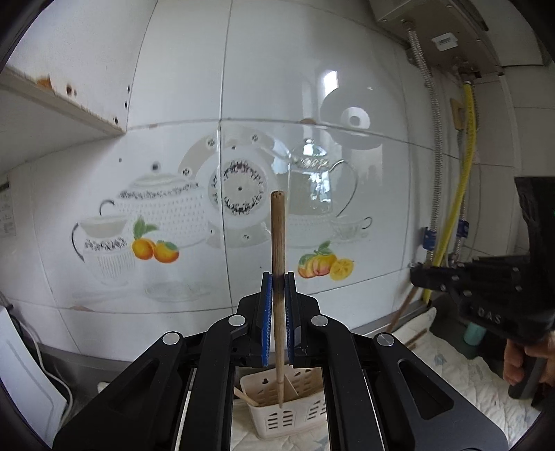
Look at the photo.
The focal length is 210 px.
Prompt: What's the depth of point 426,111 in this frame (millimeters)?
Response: 335 mm

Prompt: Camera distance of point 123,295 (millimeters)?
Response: 232 mm

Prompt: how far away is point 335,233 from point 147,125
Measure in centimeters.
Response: 29.9 cm

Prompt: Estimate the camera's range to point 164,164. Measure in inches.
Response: 8.8 in

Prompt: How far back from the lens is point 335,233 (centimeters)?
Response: 31.3 cm

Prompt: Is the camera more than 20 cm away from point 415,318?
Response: yes

